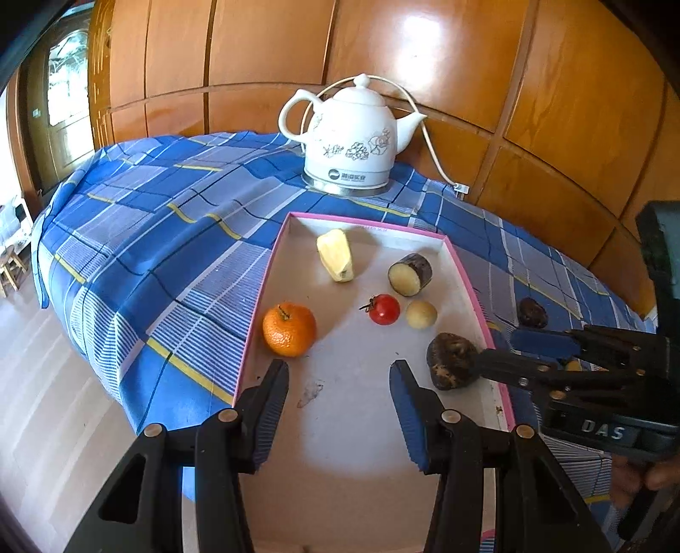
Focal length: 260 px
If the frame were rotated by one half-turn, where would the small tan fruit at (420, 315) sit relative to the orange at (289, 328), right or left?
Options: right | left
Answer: left
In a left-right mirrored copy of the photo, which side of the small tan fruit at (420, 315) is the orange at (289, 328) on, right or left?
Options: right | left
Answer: right
